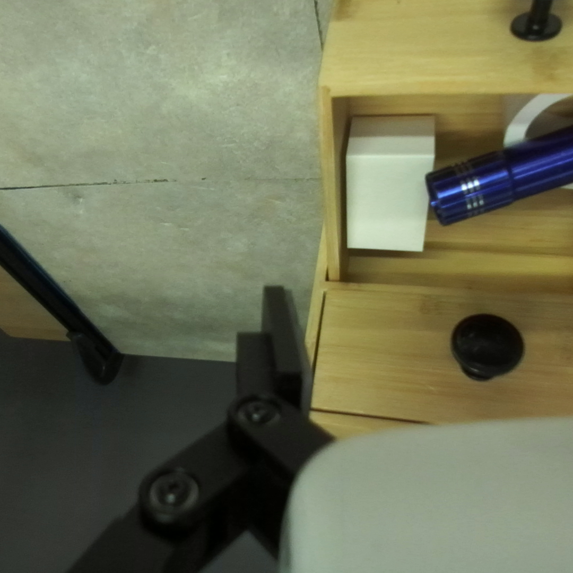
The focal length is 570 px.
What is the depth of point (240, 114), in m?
0.336
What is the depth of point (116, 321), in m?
0.627
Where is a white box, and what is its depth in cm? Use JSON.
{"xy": [389, 154], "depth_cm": 26.7}
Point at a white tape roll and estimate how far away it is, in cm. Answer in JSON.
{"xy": [523, 106], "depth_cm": 23.4}
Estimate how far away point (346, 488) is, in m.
0.073
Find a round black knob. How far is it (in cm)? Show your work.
Location: (488, 347)
Endpoints: (454, 357), (519, 332)
Apparent size = √((519 - 454)² + (357 - 332)²) = 70 px
Physical size ≈ 3.1 cm
Depth = focal length × physical size / apparent size = 570 × 3.1 / 70 = 25.2 cm
